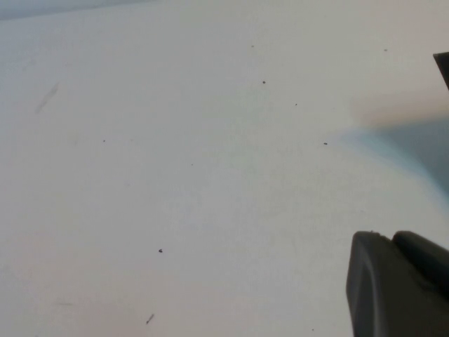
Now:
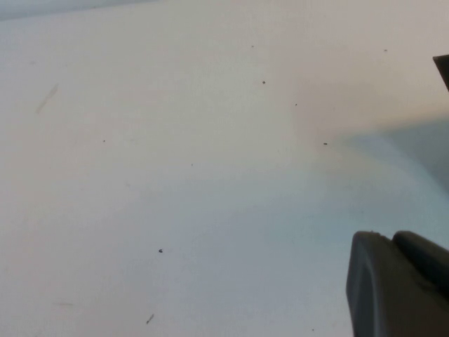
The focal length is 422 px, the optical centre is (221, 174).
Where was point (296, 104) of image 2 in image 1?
[296, 104]
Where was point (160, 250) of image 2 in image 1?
[159, 250]
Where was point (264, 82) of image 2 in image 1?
[264, 82]
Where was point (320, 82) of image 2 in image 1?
[320, 81]
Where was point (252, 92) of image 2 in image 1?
[252, 91]
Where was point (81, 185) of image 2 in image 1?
[81, 185]
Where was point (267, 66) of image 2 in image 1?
[267, 65]
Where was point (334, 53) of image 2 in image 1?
[334, 52]
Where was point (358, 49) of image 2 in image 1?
[358, 48]
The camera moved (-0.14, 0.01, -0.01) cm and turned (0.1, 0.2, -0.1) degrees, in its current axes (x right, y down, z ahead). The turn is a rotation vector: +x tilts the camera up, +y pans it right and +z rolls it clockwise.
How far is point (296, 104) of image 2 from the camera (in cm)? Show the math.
Same point in image 1: (296, 104)
Lens distortion: small
With the camera's turn undone = (296, 104) rotated by (-0.1, -0.2, 0.1) degrees = (295, 105)
Shift in x = 295 − 296 = -1 px, too small to triangulate
Estimated depth ≈ 36.2 cm
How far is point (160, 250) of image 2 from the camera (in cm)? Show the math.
Same point in image 1: (159, 250)
Lens distortion: small
With the camera's turn undone = (159, 250) rotated by (-0.1, -0.2, 0.1) degrees = (157, 251)
Shift in x = 157 − 160 = -3 px, too small to triangulate
Estimated depth ≈ 28.2 cm
